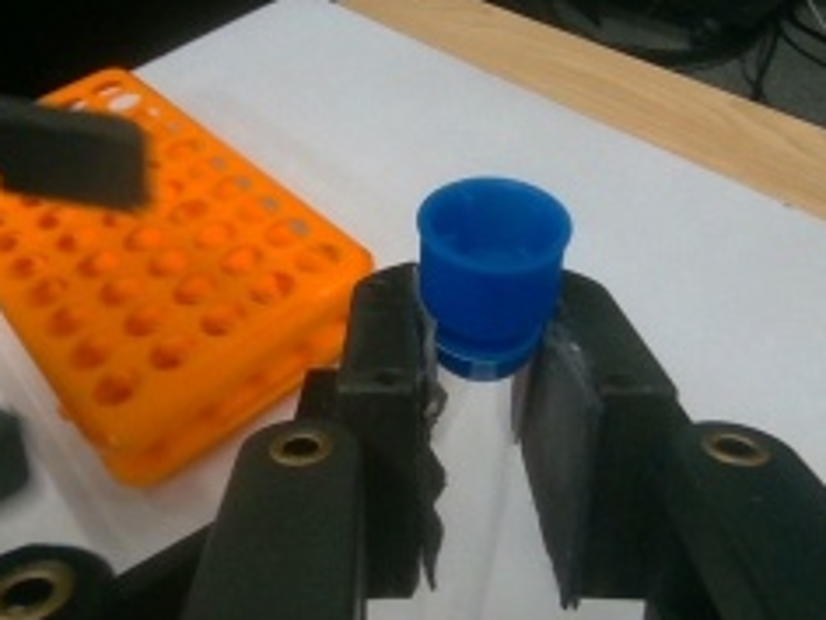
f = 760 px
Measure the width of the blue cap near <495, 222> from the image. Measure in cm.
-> 1.4 centimetres
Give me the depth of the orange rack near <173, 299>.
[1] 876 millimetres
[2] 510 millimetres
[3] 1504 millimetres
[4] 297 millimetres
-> [4]
